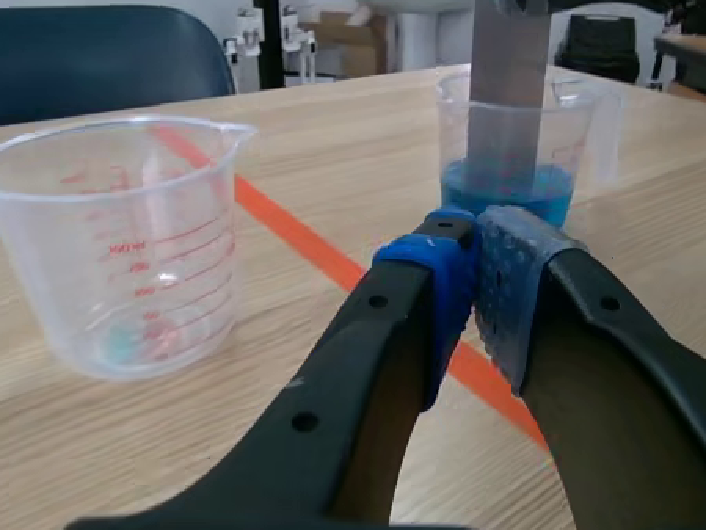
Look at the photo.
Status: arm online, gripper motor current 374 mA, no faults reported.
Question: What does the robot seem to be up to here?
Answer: It seems to be doing a liquid-handling task with measuring cups, perhaps pouring or stirring.

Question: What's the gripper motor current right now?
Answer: The gripper motor current is 374 mA.

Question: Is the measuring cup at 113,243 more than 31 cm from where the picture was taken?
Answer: No

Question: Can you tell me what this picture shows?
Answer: A robot gripper with closed fingers is over a wooden table holding two clear measuring cups, one of them containing blue liquid, with an orange stripe running across the surface.

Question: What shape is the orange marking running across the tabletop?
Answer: A long straight stripe

